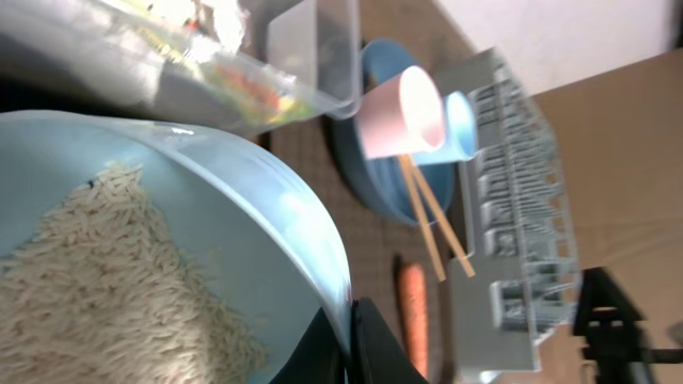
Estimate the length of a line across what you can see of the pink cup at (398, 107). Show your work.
Real span ≈ 6.8 cm
Edges: (394, 76), (405, 154)
Apparent span = sqrt((405 - 394)^2 + (154 - 76)^2) = 79 px
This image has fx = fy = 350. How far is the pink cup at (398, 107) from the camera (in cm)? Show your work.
Distance = focal length * real span / apparent span = 350 * 6.8 / 79 = 30.1 cm
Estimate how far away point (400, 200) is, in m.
0.407
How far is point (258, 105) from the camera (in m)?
0.208
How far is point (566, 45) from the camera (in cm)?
80.7
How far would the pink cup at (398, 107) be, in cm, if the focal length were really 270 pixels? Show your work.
Distance = focal length * real span / apparent span = 270 * 6.8 / 79 = 23.2 cm
